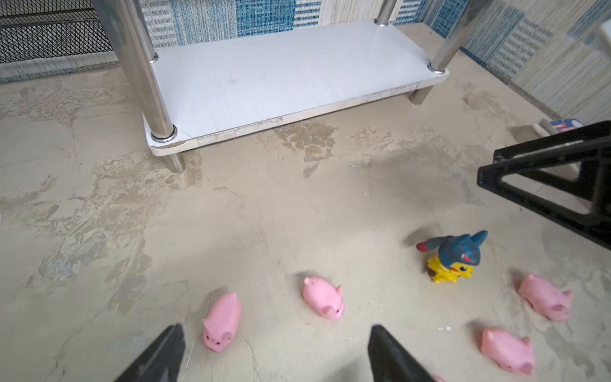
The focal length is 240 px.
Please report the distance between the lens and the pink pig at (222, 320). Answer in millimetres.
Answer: around 229mm
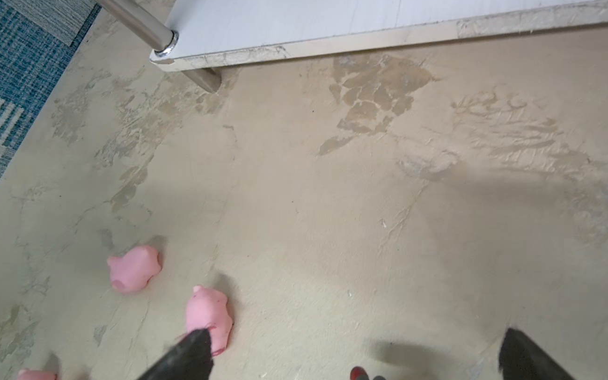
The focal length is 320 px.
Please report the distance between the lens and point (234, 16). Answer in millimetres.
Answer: around 305mm
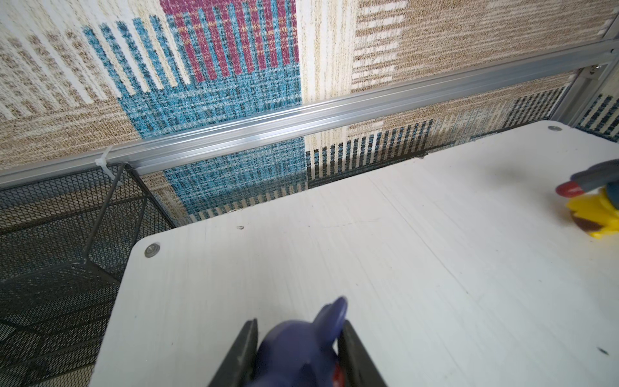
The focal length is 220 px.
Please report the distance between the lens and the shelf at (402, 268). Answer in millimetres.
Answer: around 158mm
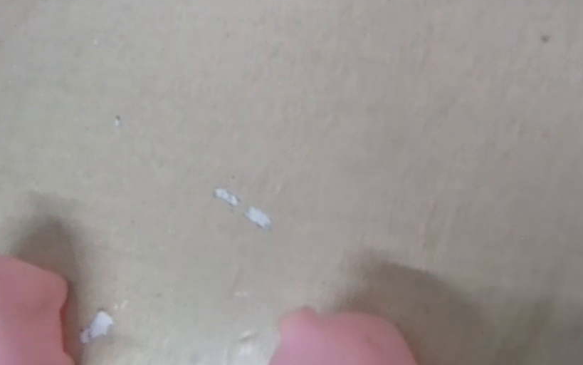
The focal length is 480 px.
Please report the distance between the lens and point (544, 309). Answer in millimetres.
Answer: around 88mm
